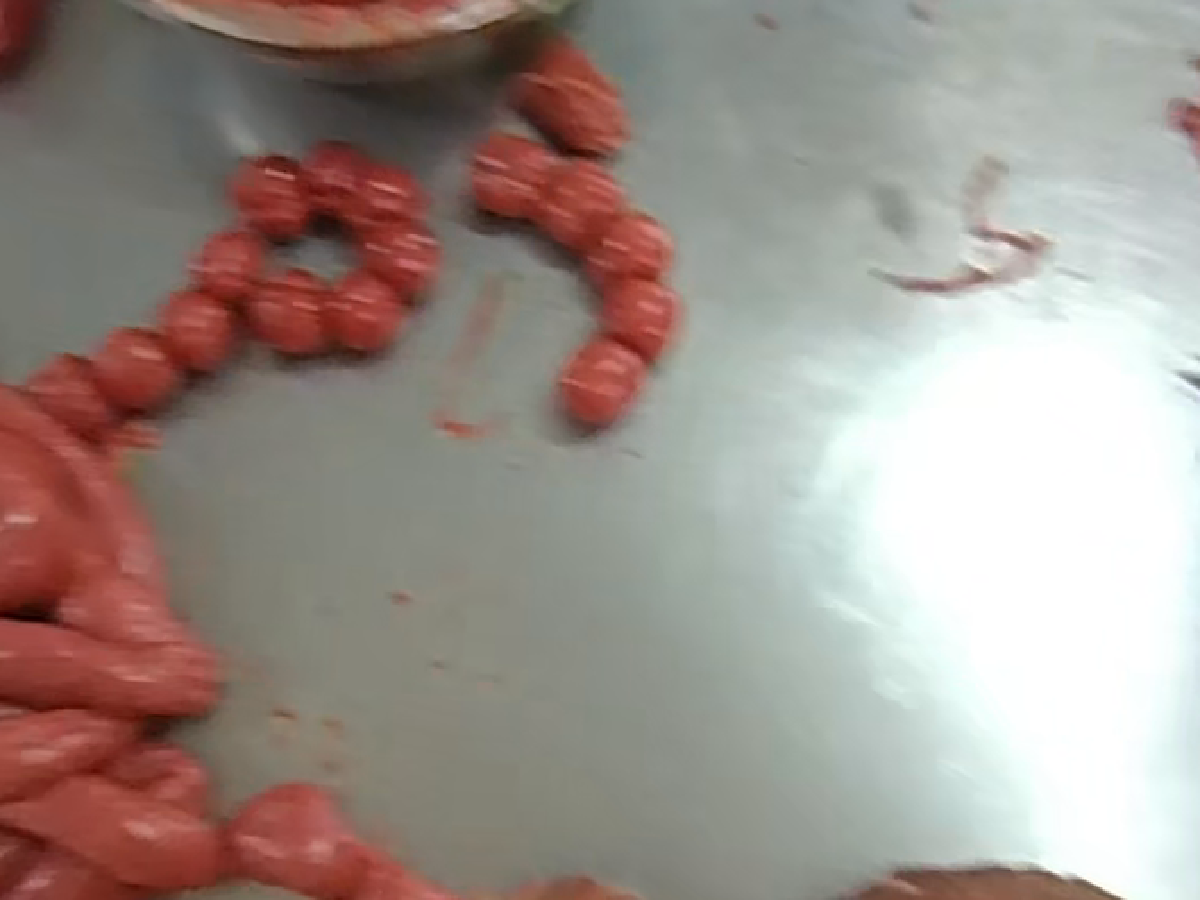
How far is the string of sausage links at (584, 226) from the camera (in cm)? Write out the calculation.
Opposite edges: (515, 84), (643, 385)
True size: about 15.3 cm
Size in pixels = sqrt((643 - 515)^2 + (385 - 84)^2) = 327 px
Focal length: about 1160 px
Distance from the camera = focal length * true size / size in pixels = 1160 * 15.3 / 327 = 54.3 cm
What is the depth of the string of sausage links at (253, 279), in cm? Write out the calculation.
Opposite edges: (100, 448), (387, 164)
True size: about 18.0 cm
Size in pixels = sqrt((387 - 100)^2 + (448 - 164)^2) = 404 px
Distance from the camera = focal length * true size / size in pixels = 1160 * 18.0 / 404 = 51.7 cm
